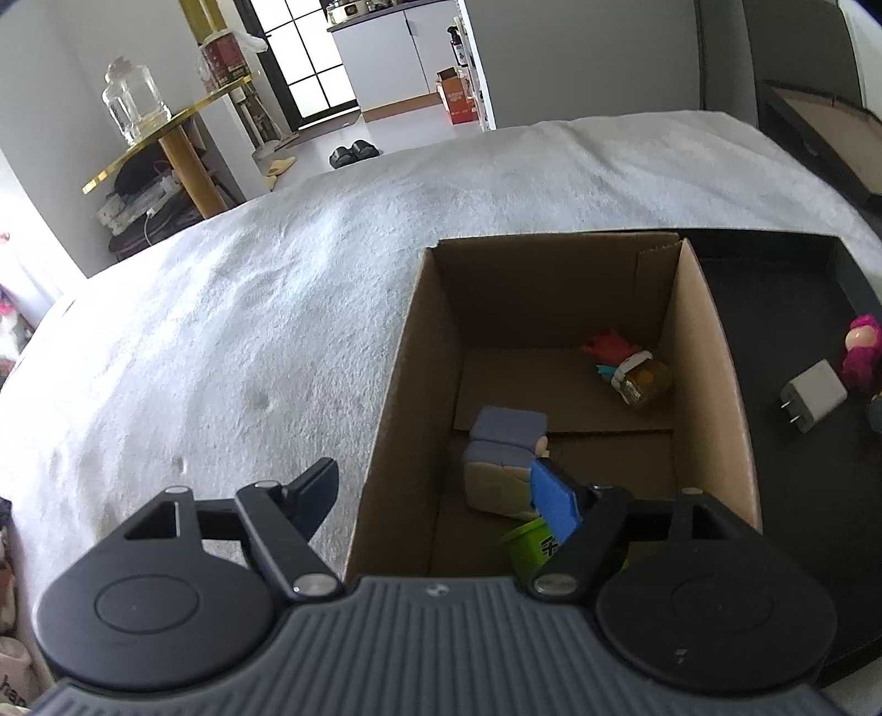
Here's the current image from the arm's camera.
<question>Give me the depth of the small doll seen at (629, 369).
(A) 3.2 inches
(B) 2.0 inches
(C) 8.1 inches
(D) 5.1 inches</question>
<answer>(C)</answer>
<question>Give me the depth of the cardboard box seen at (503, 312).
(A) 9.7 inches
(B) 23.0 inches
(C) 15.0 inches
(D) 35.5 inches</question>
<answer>(A)</answer>
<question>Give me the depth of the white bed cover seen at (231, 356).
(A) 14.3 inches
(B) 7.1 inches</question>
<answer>(A)</answer>
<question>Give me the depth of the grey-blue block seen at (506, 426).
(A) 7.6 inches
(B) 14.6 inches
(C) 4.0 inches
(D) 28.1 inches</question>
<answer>(A)</answer>
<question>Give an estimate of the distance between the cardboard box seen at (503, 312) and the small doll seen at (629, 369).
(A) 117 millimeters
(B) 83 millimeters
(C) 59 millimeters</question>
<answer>(B)</answer>
